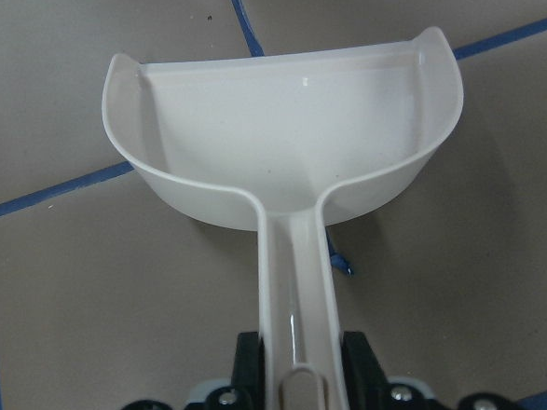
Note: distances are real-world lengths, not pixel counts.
Operator: Distance from the spot at pixel <73, 242> to the spot at pixel <353, 6>?
Robot: 28.6 cm
Operator: closer to camera: the spot at pixel <204, 37> or the spot at pixel <184, 376>?
Robot: the spot at pixel <184, 376>
Operator: Distance between the spot at pixel <471, 89> and the spot at pixel <184, 376> please
Robot: 28.7 cm
Operator: How far into the scene is the spot at pixel <315, 63>, counting from the camera?
Robot: 28.9 cm
